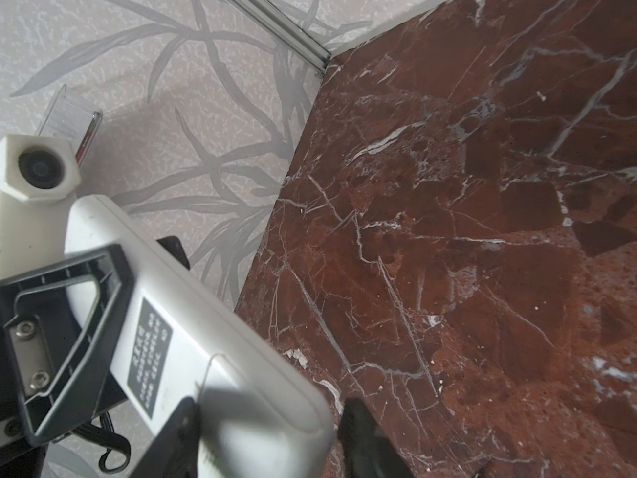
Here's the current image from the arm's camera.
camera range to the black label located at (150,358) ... 103mm.
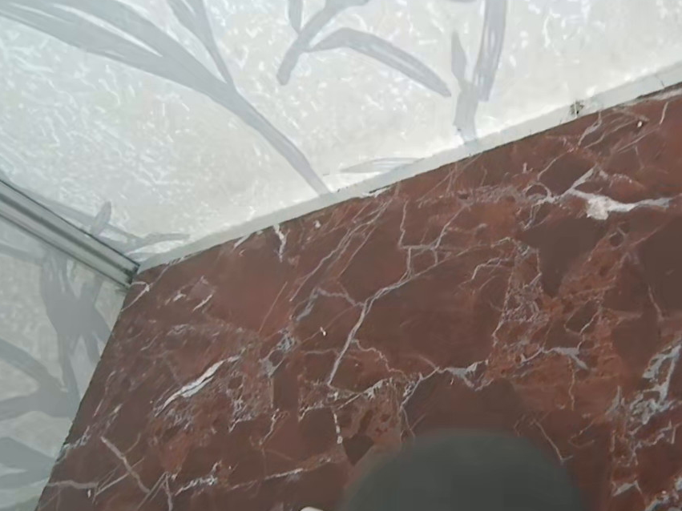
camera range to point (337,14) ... 504mm.
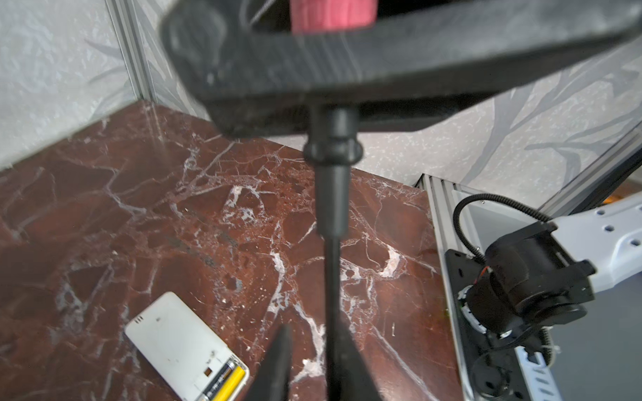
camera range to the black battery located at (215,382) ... 229mm.
